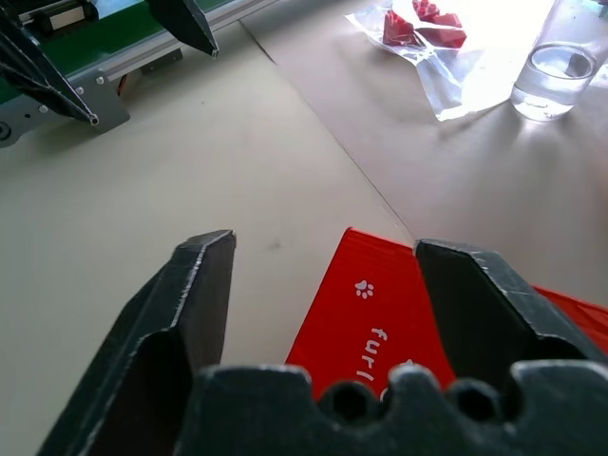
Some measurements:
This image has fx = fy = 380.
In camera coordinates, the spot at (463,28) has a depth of 42 cm.
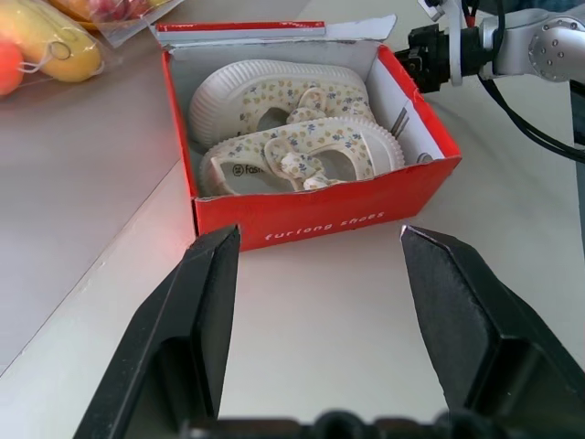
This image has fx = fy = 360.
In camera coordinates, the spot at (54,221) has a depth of 26 cm.
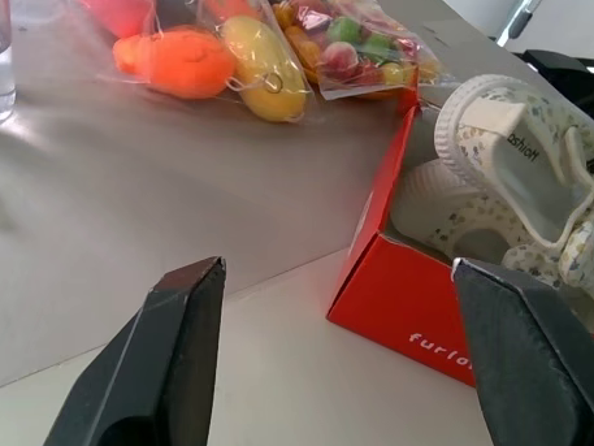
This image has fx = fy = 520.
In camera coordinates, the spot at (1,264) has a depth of 26 cm.
